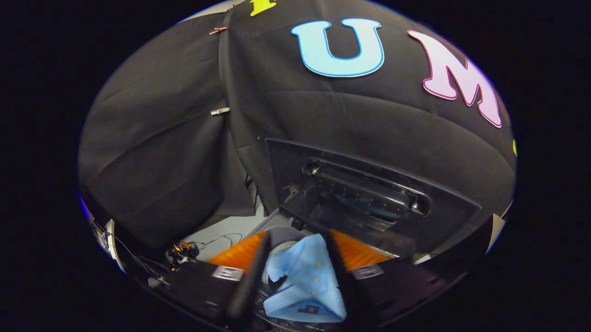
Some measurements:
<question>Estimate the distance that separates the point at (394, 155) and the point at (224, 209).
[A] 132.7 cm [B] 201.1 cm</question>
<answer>[A]</answer>
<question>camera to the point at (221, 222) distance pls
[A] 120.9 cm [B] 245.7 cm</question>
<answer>[A]</answer>
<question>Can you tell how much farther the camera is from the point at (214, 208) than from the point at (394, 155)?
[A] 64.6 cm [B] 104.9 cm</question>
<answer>[A]</answer>
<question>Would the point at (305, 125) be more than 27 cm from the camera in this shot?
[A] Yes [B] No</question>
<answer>[A]</answer>
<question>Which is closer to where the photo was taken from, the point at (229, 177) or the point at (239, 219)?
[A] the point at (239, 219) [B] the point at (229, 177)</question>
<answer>[B]</answer>
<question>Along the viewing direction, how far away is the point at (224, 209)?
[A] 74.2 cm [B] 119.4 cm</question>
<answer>[B]</answer>
